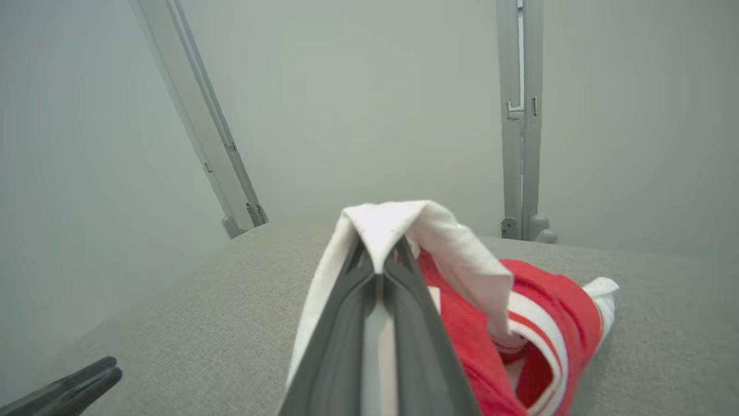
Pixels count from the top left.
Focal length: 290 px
> Let me know the depth of pixel <652, 299>. No need to be exact. Say it as you would aloud.
twenty-seven centimetres
> What distance is pixel <410, 196> from the camera at? No need to be exact. Say it as you would aloud.
seventy-eight centimetres
> distance pixel <182, 291> and pixel <410, 196>
No need to be exact. Say it as you would aloud.
fifty-five centimetres
